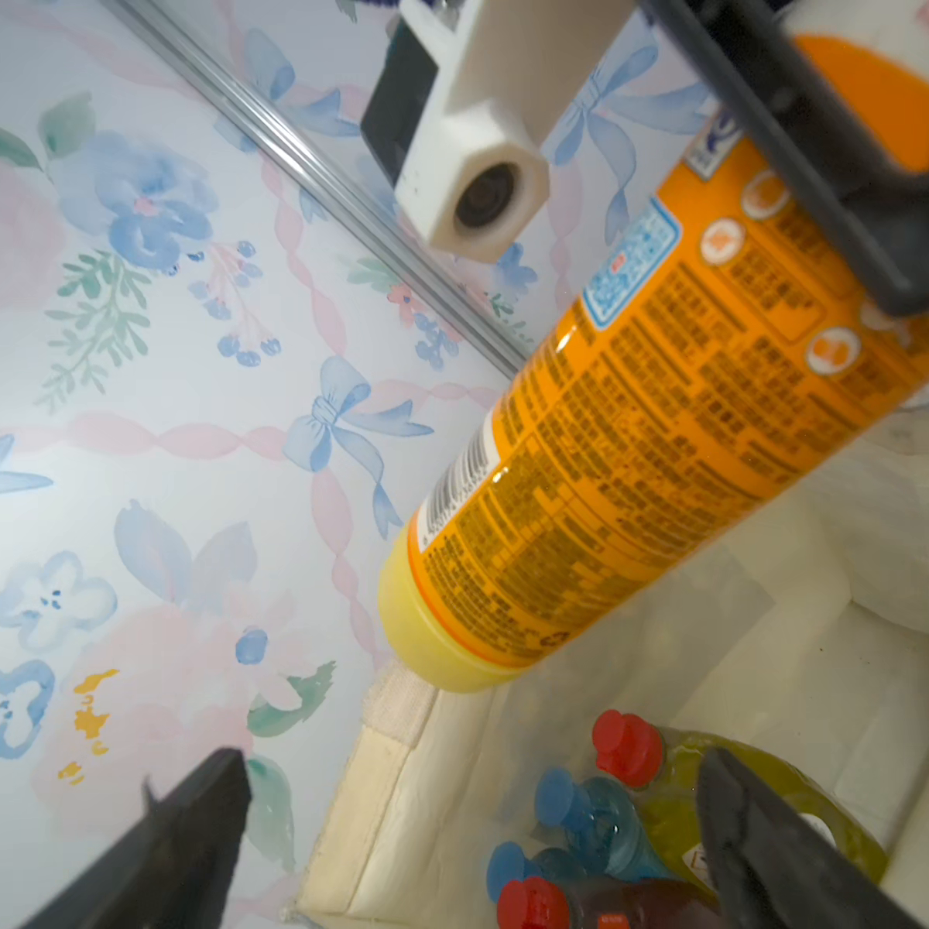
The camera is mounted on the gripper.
alignment offset from the gripper's centerline to the orange dish soap bottle at column 665, row 451: Right 3.4 cm, up 5.0 cm.
